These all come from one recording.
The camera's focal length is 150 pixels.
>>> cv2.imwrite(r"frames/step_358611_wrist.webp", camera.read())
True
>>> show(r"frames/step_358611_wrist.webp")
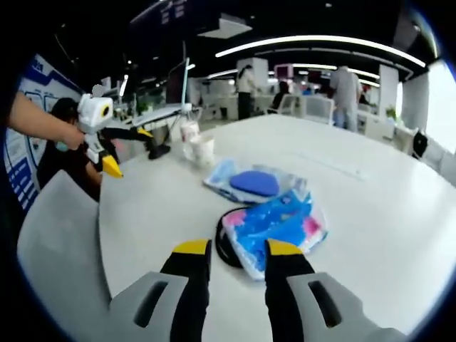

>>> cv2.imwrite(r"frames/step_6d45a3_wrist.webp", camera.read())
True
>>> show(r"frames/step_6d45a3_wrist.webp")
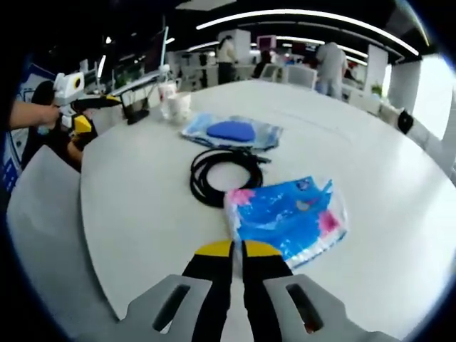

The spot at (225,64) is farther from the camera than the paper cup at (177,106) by 97 inches.
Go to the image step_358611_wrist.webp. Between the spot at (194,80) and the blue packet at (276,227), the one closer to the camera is the blue packet at (276,227).
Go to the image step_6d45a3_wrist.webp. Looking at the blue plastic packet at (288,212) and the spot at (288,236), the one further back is the blue plastic packet at (288,212).
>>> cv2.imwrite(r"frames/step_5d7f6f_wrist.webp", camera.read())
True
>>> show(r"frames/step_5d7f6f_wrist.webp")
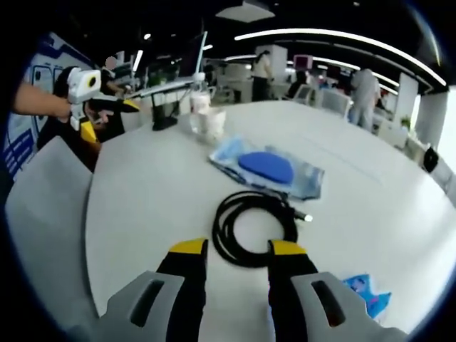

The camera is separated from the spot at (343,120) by 27 inches.
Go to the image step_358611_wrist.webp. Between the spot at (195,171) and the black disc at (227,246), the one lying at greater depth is the spot at (195,171).
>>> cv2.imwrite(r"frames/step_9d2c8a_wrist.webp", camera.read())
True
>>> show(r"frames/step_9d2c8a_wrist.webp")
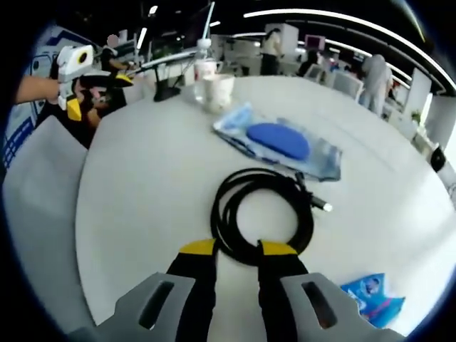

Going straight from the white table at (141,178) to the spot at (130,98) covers 68 inches.
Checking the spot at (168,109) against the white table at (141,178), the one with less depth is the white table at (141,178).
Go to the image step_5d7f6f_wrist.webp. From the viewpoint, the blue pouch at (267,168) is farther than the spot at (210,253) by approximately 5 inches.
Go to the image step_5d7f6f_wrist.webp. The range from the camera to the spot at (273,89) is 123 inches.
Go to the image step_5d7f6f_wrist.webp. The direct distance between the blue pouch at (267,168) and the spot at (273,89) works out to 141 inches.
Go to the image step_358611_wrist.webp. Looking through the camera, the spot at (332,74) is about 66 inches away.
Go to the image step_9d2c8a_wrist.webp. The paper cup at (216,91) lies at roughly 11 inches from the camera.
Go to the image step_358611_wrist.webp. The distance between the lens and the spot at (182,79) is 22 inches.
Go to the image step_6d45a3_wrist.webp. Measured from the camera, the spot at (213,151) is 11 inches away.
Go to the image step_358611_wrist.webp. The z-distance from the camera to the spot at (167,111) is 23 inches.
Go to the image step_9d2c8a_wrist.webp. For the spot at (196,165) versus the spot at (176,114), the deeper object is the spot at (176,114).
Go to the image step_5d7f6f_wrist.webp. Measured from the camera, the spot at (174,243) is 6 inches away.
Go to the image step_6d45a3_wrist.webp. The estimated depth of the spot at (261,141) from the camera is 11 inches.
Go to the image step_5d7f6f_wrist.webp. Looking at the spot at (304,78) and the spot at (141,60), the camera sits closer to the spot at (304,78).
